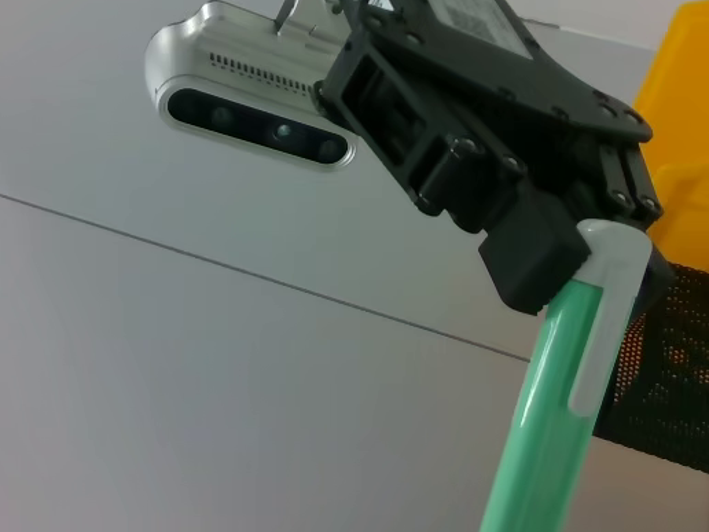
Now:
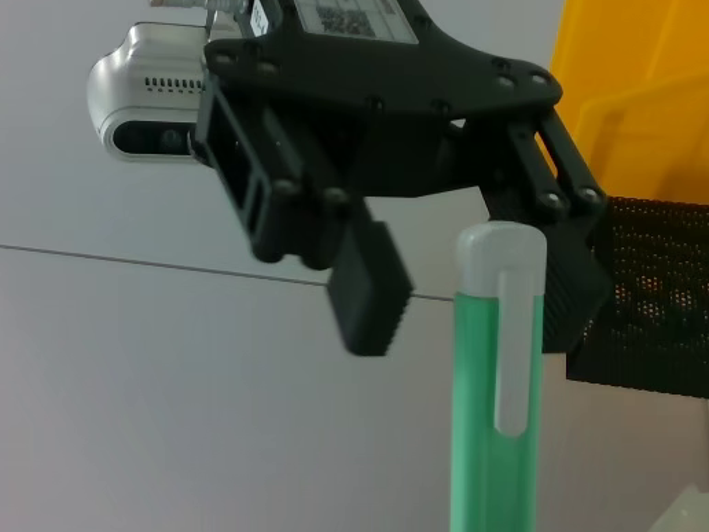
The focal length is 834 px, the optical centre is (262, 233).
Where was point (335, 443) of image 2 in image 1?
[336, 454]
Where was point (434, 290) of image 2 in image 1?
[459, 327]
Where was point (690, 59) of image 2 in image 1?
out of view
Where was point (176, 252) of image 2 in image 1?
[212, 239]
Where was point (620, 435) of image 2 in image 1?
[618, 504]
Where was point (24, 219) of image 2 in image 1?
[70, 178]
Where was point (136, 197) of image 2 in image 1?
[183, 179]
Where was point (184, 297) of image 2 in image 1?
[213, 284]
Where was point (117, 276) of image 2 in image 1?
[151, 251]
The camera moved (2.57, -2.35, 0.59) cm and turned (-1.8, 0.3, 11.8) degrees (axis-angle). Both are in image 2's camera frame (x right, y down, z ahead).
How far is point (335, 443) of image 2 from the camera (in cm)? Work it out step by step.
In image 1: (336, 454)
Lens distortion: small
With the camera's turn undone = (336, 454) rotated by (1.8, -0.3, -11.8) degrees = (372, 407)
Shift in x = 372 - 335 = 37 px
Pixels from centre = 372 - 262 = 110 px
Depth = (focal length · move right - pixels from centre · move ahead) / shift = (834 · 2.57 - 110 · 0.59) / 37 = (2143.38 - 64.9) / 37 = 2078.48 / 37 = 56.2 cm
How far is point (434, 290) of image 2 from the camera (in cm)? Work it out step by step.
In image 1: (459, 327)
Lens distortion: small
With the camera's turn undone = (459, 327) rotated by (1.8, -0.3, -11.8) degrees = (466, 259)
Shift in x = 466 - 434 = 32 px
Pixels from centre = 466 - 262 = 204 px
Depth = (focal length · move right - pixels from centre · move ahead) / shift = (834 · 2.57 - 204 · 0.59) / 32 = (2143.38 - 120.36) / 32 = 2023.02 / 32 = 63.2 cm
